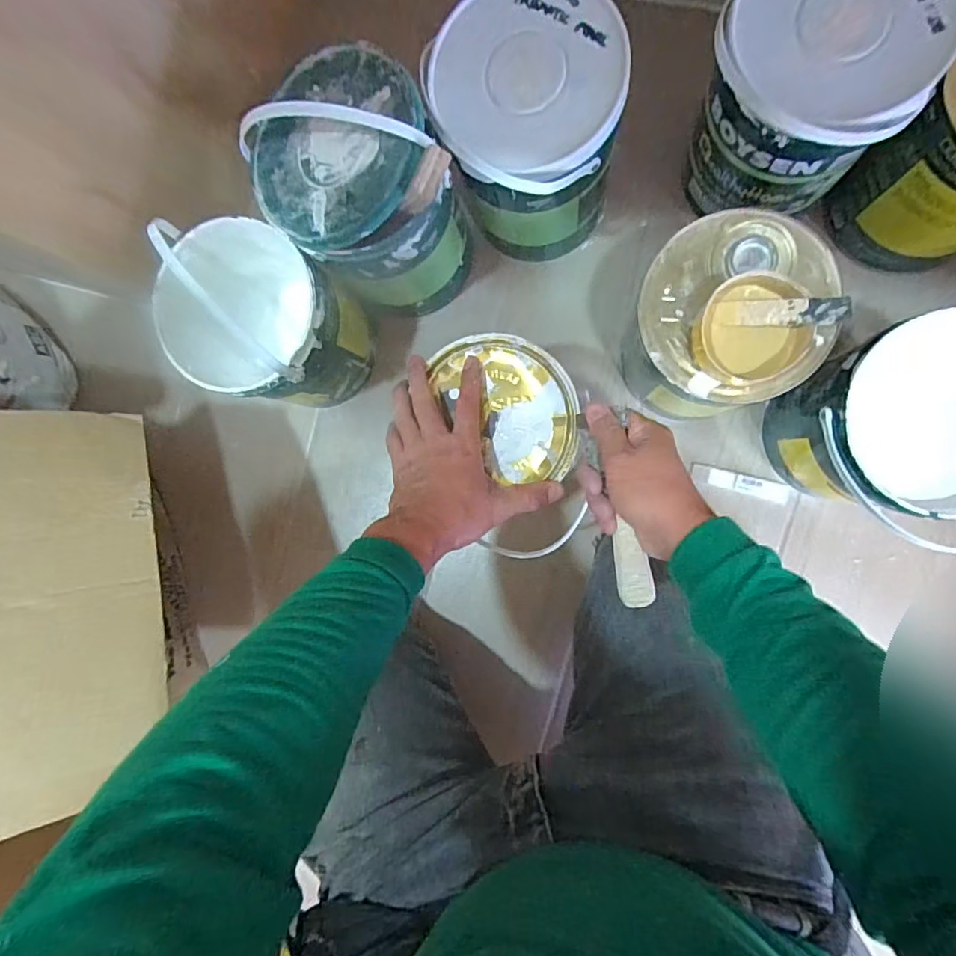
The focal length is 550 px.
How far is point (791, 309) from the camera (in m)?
0.435
